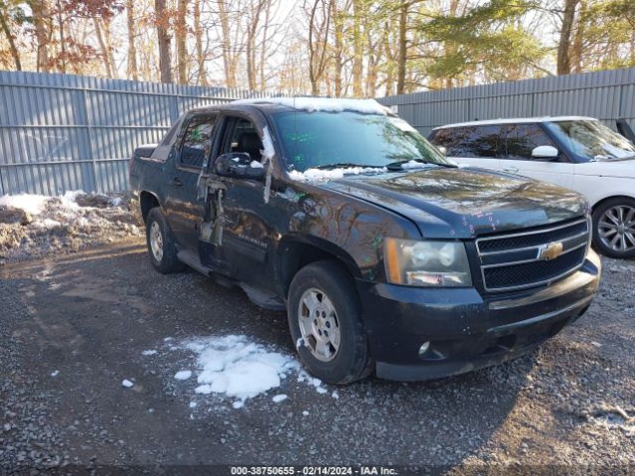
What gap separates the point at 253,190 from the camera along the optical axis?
3797 millimetres

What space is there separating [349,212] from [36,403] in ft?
7.80

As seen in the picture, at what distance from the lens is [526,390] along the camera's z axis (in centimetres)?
325

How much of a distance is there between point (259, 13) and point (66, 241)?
83.4 feet

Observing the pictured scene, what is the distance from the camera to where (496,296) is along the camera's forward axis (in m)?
2.76

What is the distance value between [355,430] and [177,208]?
311cm

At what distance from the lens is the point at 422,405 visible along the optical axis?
3.12 m

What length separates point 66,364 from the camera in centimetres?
371

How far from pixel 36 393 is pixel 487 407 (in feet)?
9.79

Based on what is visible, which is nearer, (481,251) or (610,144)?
(481,251)

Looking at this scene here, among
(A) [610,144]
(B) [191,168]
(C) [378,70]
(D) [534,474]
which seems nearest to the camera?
(D) [534,474]

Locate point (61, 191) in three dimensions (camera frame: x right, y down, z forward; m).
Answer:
(-5.65, -1.04, 10.72)

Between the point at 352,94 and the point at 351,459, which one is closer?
the point at 351,459

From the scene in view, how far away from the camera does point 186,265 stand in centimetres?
591

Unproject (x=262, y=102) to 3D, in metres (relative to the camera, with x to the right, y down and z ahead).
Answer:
(-0.50, -1.23, 4.40)

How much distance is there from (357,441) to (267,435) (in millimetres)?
528

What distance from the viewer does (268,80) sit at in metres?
37.4

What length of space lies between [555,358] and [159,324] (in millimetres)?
3341

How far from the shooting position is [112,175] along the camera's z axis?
11.7m

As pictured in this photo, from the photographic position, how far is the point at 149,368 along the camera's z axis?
362 centimetres

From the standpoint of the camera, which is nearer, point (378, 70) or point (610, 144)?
point (610, 144)

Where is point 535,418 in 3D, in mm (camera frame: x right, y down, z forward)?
(1333, 1104, 2968)

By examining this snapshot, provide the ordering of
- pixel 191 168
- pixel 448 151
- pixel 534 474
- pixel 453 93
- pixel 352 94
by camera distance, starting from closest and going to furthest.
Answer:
pixel 534 474, pixel 191 168, pixel 448 151, pixel 453 93, pixel 352 94
